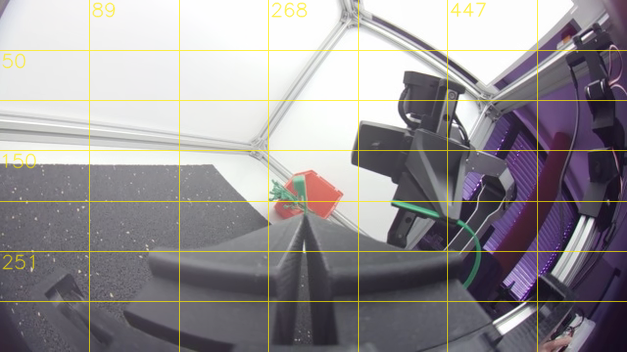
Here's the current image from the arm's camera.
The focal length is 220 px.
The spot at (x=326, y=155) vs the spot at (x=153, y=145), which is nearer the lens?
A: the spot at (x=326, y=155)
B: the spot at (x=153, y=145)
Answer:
B: the spot at (x=153, y=145)
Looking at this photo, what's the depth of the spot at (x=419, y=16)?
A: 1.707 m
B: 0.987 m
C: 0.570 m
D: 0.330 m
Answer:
C: 0.570 m
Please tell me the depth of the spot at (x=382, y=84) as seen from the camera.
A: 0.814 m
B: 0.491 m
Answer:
A: 0.814 m
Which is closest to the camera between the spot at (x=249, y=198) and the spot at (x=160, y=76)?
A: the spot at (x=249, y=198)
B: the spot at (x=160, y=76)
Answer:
B: the spot at (x=160, y=76)
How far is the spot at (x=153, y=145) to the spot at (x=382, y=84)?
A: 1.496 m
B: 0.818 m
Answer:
B: 0.818 m
